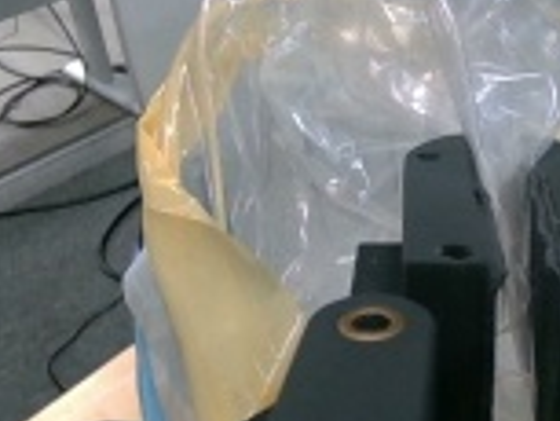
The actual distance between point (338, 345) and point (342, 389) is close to 0.6 centimeters.
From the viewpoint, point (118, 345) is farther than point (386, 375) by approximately 135.7 centimeters.
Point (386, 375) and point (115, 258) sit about 157.0 centimeters from each other.
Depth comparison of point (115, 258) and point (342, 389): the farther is point (115, 258).
